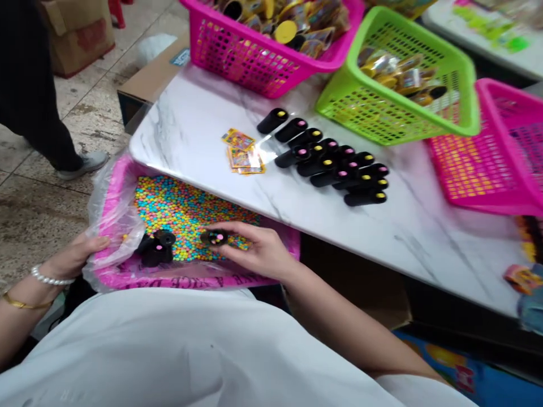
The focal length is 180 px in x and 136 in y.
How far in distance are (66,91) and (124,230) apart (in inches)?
50.49

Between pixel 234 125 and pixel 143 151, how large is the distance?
16.6 centimetres

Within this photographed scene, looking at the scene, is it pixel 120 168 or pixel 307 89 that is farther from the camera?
pixel 307 89

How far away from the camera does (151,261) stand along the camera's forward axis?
0.234m

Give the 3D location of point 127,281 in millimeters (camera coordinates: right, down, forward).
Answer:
(-165, 132, 170)

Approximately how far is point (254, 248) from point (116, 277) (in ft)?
0.635

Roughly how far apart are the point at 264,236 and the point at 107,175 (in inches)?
9.53

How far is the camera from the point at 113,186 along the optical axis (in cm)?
17.8

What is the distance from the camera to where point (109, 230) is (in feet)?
0.566

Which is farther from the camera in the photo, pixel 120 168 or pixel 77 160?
pixel 77 160

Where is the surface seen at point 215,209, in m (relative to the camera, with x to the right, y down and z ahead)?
(-0.106, 0.017, 0.363)

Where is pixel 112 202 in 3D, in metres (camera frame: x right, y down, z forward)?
(-0.198, -0.001, 0.175)

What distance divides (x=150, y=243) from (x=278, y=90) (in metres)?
0.409

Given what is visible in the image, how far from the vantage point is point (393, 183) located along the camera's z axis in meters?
0.495

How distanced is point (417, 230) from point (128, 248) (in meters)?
0.514

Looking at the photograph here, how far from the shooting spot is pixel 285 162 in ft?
1.115

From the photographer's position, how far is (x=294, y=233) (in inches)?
16.10

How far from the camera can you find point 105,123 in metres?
0.712

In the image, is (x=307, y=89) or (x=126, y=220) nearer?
(x=126, y=220)

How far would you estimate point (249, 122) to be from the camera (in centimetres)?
32.5

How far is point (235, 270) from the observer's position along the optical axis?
0.316m
